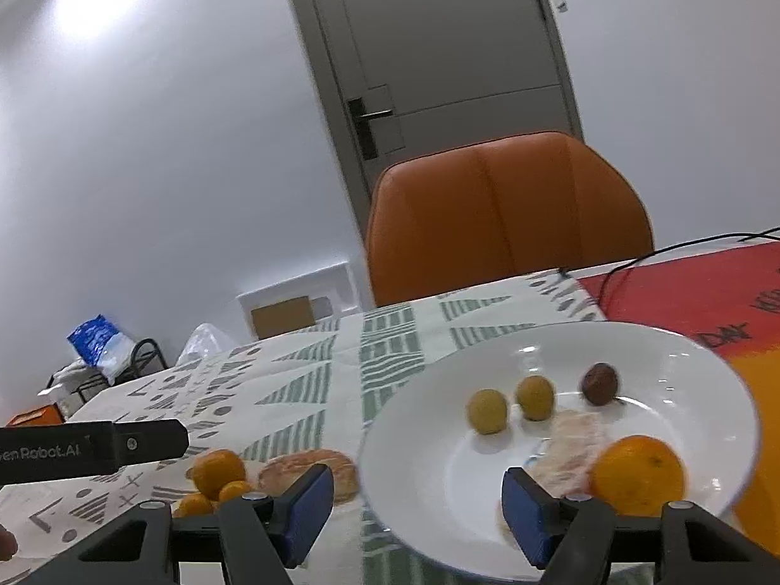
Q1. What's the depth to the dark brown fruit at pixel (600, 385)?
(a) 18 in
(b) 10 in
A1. b

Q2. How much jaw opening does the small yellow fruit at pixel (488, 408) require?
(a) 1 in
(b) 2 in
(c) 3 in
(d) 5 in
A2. a

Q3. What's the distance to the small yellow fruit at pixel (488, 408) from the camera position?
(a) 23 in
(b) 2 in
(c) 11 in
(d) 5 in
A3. c

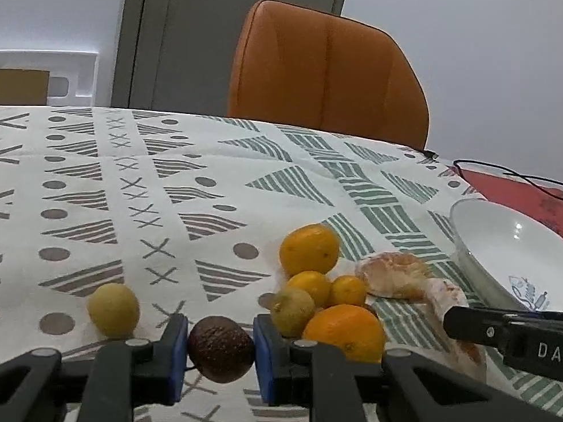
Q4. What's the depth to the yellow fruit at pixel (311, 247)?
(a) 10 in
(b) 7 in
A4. a

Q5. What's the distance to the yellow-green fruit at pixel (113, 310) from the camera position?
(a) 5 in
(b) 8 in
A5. b

